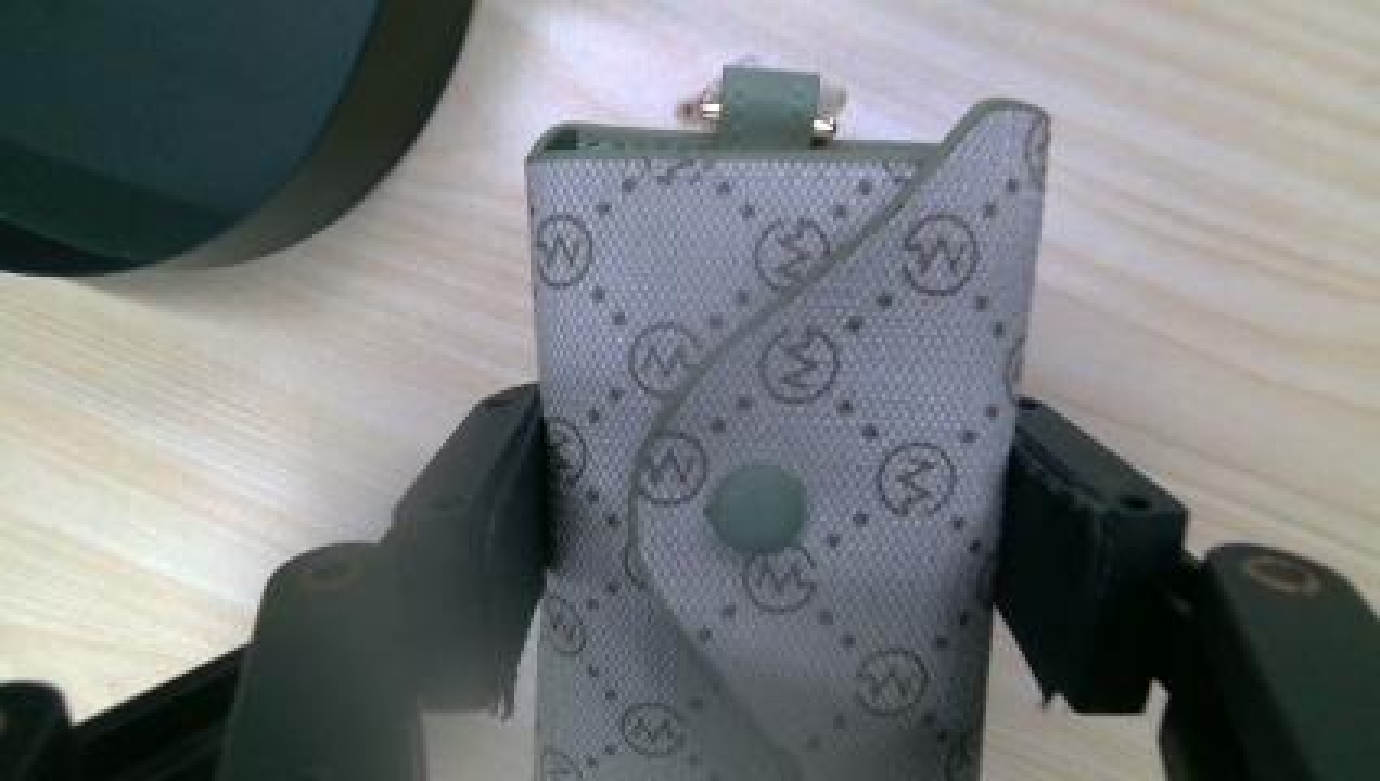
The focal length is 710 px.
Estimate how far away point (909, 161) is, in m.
0.07
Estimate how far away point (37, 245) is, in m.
0.15
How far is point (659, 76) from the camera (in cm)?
14.3
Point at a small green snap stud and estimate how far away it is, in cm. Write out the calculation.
Location: (753, 512)
Edges: (707, 509), (802, 509)
Apparent size = 802 - 707 = 95 px
Physical size ~ 1.0 cm
Depth = focal length * physical size / apparent size = 710 * 1.0 / 95 = 7.5 cm
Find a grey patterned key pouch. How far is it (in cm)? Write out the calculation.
Location: (782, 278)
Edges: (548, 424), (1013, 424)
Apparent size = 1013 - 548 = 465 px
Physical size ~ 5.2 cm
Depth = focal length * physical size / apparent size = 710 * 5.2 / 465 = 7.9 cm
